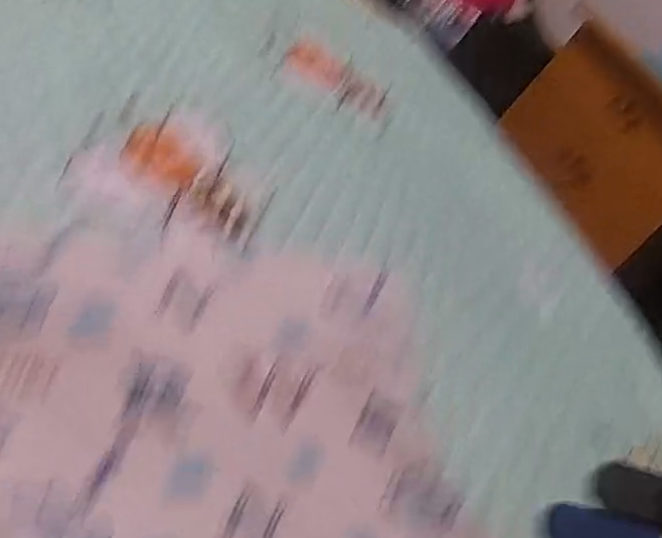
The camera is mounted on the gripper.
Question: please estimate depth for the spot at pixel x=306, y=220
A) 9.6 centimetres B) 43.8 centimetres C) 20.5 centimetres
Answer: B)

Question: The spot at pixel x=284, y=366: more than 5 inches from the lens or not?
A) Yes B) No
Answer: A)

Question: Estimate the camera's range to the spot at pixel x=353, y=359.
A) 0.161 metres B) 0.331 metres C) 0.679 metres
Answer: B)

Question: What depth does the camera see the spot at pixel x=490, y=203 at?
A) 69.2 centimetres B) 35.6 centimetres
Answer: A)

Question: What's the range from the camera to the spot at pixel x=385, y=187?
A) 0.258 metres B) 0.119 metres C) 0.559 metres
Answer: C)

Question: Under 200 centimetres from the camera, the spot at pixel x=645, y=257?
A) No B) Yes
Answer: B)

